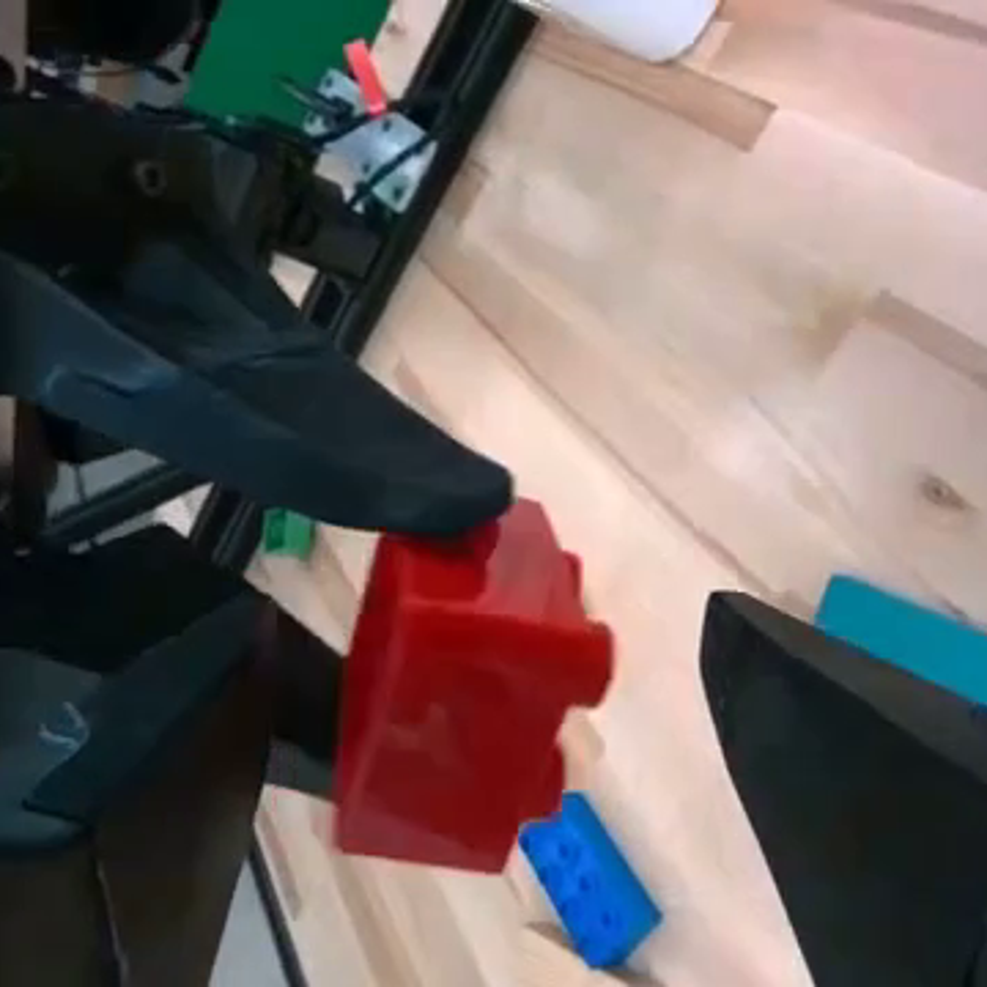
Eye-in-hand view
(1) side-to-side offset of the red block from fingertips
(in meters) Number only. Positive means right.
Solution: -0.008
